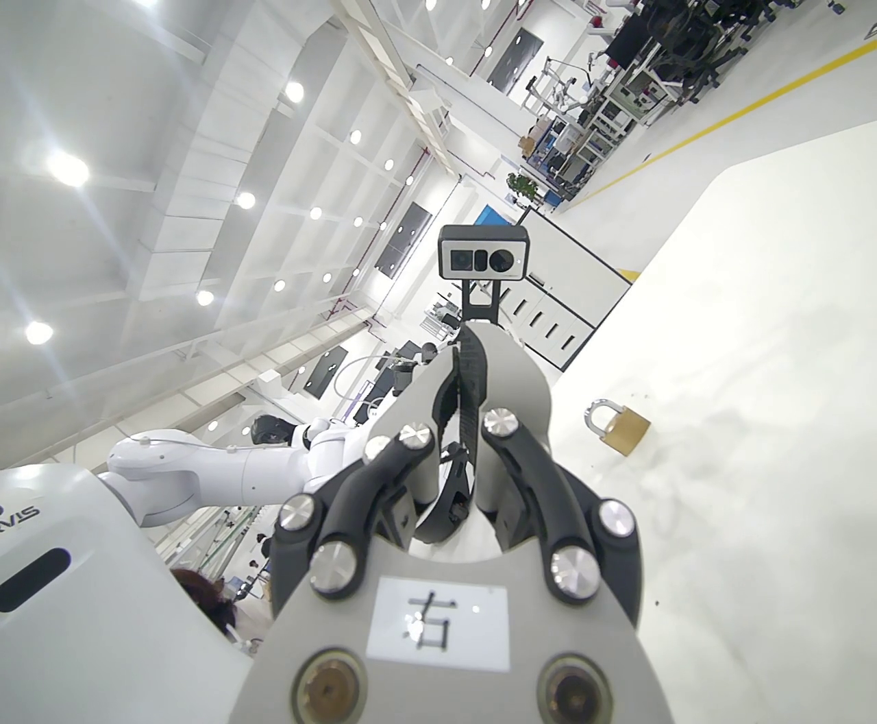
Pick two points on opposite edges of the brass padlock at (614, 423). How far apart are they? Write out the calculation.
Real size: about 4.2 cm
Edge pixels: (603, 441), (625, 406)
Size in the image = sqrt((625 - 603)^2 + (441 - 406)^2) = 41 px
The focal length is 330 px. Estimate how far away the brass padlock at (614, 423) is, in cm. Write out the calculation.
Depth = focal length * real size / size in the image = 330 * 4.2 / 41 = 33.8 cm
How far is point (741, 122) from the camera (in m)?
2.316
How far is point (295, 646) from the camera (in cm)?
5.0
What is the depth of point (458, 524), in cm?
229.9
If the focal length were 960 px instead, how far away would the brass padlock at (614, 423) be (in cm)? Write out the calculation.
Depth = focal length * real size / size in the image = 960 * 4.2 / 41 = 98.3 cm
